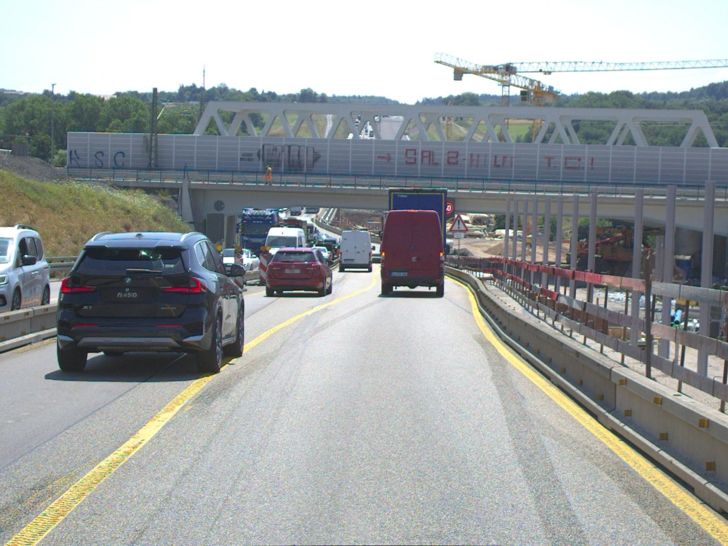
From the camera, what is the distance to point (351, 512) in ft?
28.9

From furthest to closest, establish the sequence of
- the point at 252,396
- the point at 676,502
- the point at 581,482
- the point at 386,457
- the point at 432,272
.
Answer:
1. the point at 432,272
2. the point at 252,396
3. the point at 386,457
4. the point at 581,482
5. the point at 676,502

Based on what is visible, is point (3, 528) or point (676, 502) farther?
point (676, 502)

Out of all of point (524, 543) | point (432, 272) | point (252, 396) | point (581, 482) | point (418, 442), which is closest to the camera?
point (524, 543)

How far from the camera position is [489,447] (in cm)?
1174

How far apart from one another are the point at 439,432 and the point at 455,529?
14.3 ft

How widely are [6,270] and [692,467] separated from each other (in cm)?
1941

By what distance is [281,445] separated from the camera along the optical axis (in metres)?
11.7

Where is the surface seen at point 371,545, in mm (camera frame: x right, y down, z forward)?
(37, 1386, 7976)

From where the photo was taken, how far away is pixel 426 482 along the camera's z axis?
997 centimetres

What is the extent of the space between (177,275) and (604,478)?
24.0 feet

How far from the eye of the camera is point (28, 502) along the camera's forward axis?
9.01 meters

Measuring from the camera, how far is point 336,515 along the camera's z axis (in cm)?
873

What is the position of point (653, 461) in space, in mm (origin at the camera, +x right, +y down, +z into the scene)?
(2070, 1339, 11141)

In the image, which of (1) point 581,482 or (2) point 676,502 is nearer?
(2) point 676,502

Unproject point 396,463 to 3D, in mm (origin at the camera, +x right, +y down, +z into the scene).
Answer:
(228, 1327, 10910)

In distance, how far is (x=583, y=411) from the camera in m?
14.4

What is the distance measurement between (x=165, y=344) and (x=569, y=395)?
427 centimetres

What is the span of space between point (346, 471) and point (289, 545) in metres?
2.55

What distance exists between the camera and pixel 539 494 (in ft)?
31.6

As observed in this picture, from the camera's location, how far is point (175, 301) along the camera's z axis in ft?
54.6

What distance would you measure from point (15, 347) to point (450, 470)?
11.4 meters

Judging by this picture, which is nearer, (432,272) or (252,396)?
(252,396)
